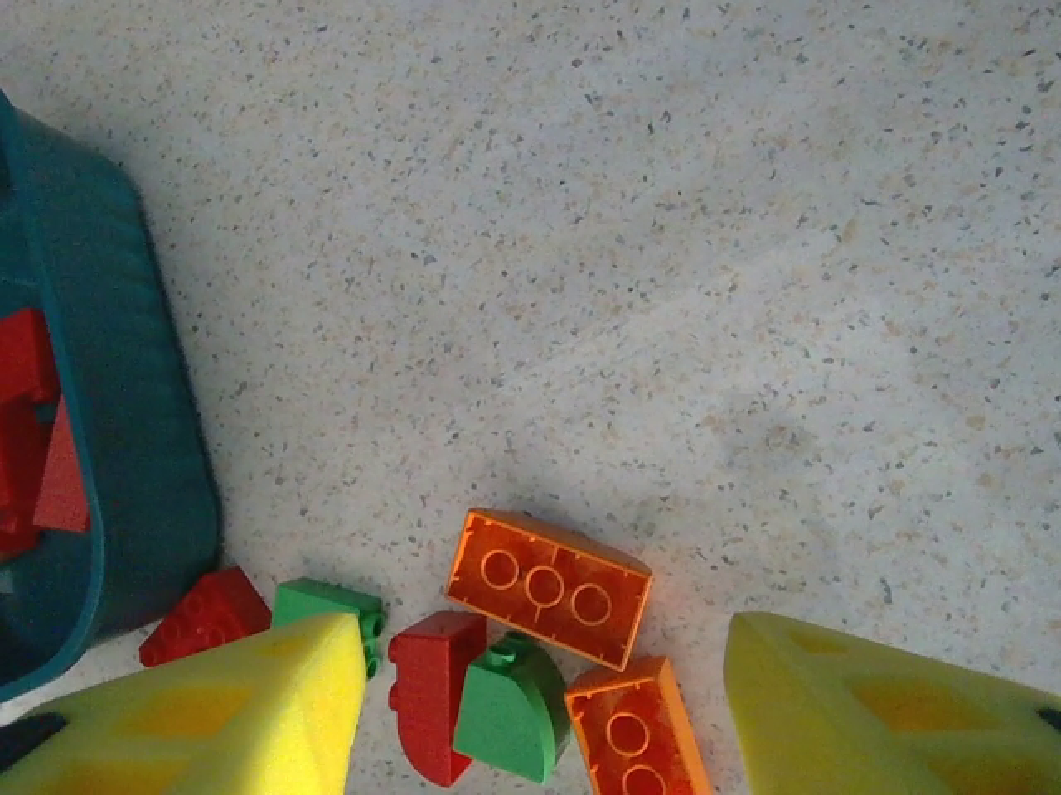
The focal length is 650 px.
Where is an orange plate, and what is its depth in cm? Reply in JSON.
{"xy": [532, 575], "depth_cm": 20.9}
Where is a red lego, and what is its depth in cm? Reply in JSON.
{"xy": [433, 655], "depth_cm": 20.8}
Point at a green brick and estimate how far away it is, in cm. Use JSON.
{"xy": [304, 597], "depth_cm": 24.4}
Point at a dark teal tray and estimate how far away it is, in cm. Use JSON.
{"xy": [75, 244], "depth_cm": 24.5}
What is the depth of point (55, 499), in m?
0.259
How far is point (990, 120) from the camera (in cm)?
19.4
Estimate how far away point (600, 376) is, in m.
0.228
